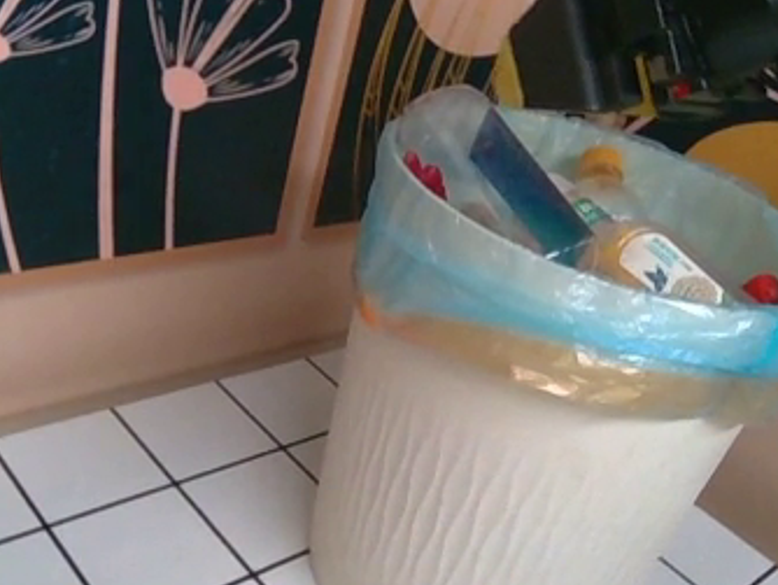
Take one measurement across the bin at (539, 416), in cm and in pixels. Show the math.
Physical size: about 21.1 cm
Edge pixels: (347, 358), (721, 457)
Size in the image = sqrt((721 - 347)^2 + (457 - 358)^2) = 387 px
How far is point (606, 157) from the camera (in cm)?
62.3
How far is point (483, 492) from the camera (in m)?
0.483
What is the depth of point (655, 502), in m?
0.493
